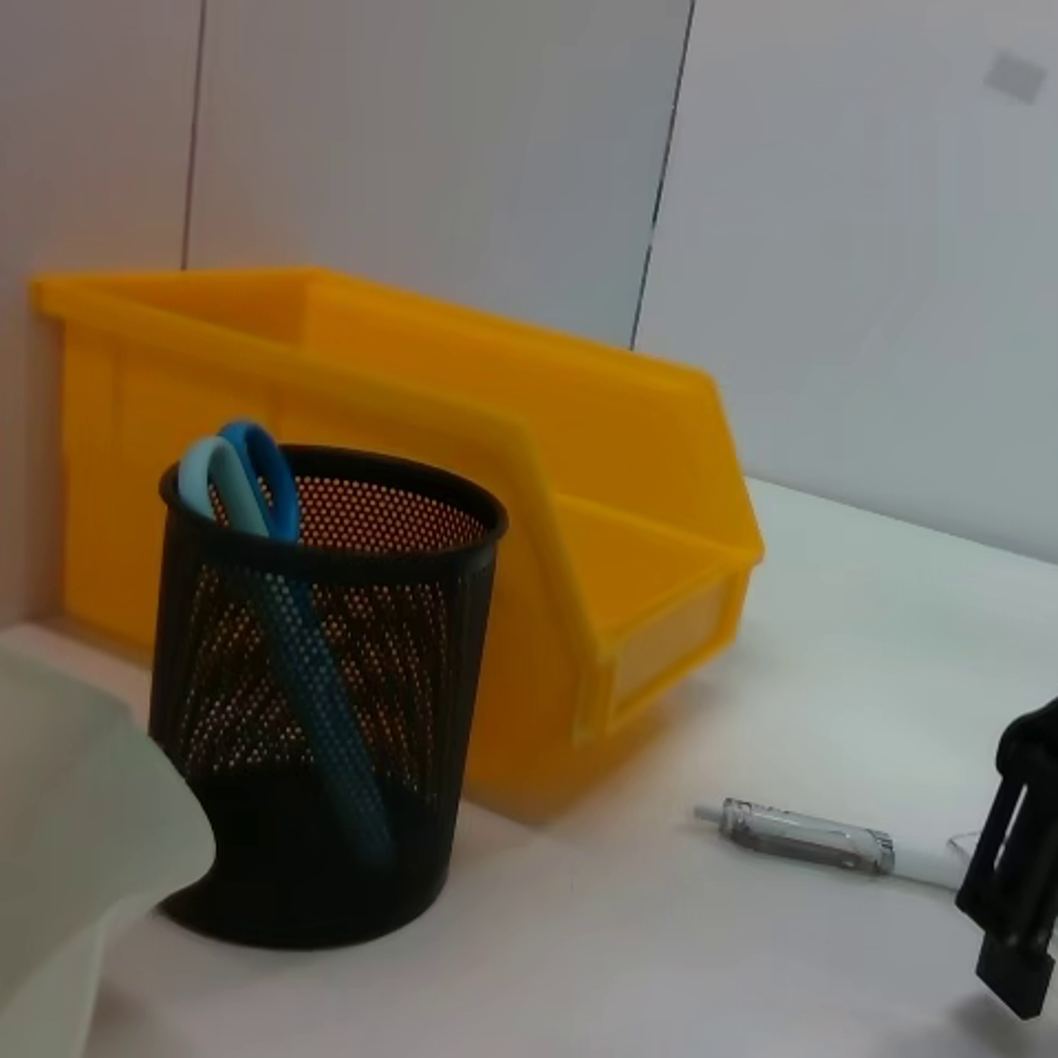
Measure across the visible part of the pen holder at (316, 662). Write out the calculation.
Real size ≈ 13.0 cm
Edges: (313, 946), (336, 451)
Size in the image = √((336 - 313)² + (946 - 451)²) = 496 px
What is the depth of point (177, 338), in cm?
41.4
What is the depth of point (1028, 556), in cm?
79.5
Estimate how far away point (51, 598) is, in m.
0.47
